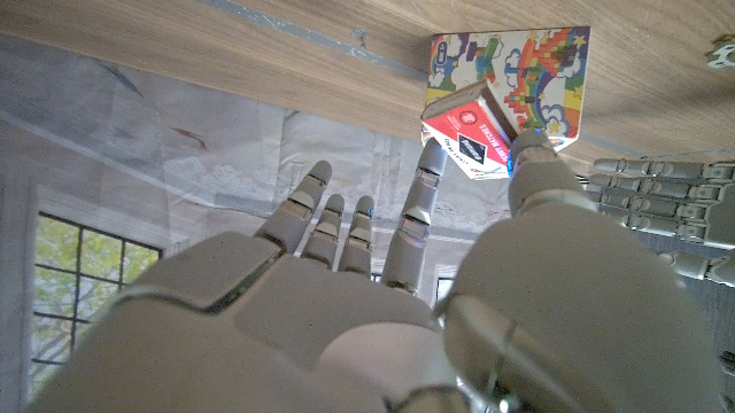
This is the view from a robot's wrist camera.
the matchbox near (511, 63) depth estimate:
22 centimetres
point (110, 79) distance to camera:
41 centimetres
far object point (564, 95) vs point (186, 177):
point (186, 177)
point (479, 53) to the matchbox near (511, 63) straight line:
3 centimetres
